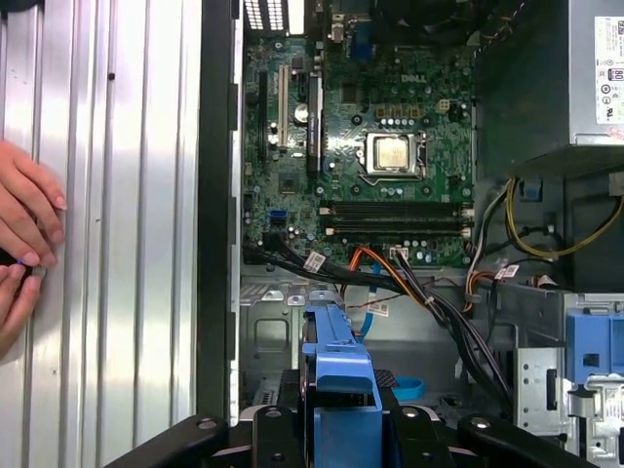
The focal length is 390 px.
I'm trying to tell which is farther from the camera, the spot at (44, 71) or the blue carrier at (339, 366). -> the spot at (44, 71)
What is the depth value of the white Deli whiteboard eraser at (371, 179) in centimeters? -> not found
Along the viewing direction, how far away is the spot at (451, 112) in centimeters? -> 41.8 cm
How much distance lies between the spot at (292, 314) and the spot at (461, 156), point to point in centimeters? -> 25.2 cm
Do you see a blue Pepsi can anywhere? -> no
